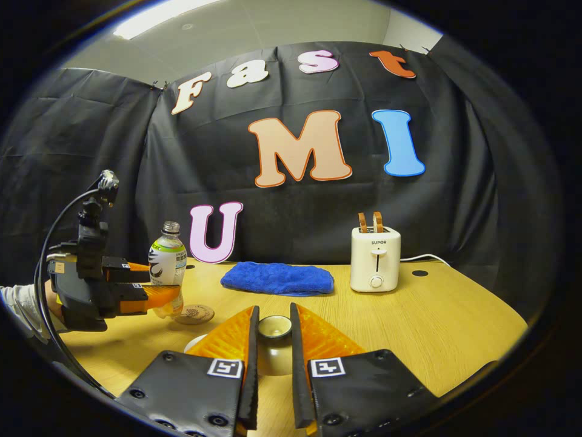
Say which is more distant from the camera: the round brown coaster at (194,314) or pixel (321,227). Answer: pixel (321,227)
Let me know the depth of pixel (284,352). I need it in centimetres. Leave out the unit. Answer: 9.5
Taking pixel (125,311) as the closer one, how much farther is pixel (263,170) in centimetres? Leave out the unit. Answer: 57.8
For this image, determine the depth of pixel (417,257). I need it in centimetres. Leave out the unit. Answer: 60.2
What distance is there between pixel (321,227) and the round brown coaster at (194,314) in centimetres? Leave out the unit. Answer: 53.6
what depth is pixel (398,276) at
I need it in centimetres. Leave out the unit. Answer: 41.0
Let me know the depth of pixel (190,306). I need it in centimetres. Leave out the unit. Answer: 37.6
